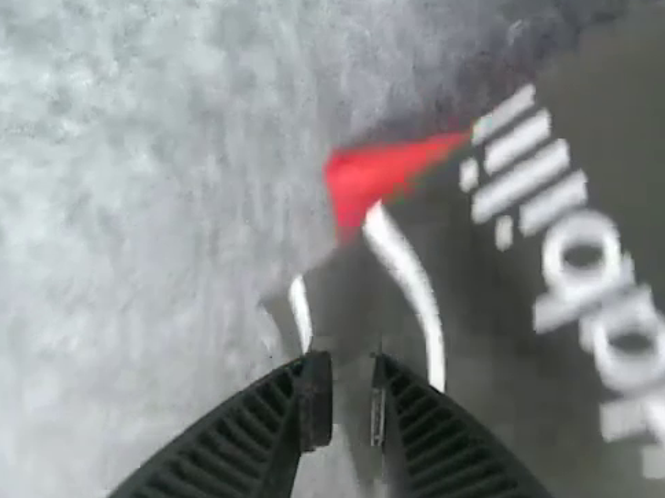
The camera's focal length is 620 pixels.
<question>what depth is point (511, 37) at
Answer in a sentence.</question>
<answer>Its depth is about 0.149m.</answer>
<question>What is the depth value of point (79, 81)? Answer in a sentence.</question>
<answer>That's 0.167m.</answer>
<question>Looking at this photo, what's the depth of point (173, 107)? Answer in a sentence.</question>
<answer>Its depth is about 0.167m.</answer>
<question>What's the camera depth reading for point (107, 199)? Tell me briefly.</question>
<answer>Estimated at 0.180m.</answer>
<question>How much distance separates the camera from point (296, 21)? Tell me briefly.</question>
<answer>About 0.154m.</answer>
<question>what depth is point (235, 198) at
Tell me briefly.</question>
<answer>Somewhere near 0.175m.</answer>
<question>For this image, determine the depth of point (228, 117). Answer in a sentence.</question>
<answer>I'd say 0.166m.</answer>
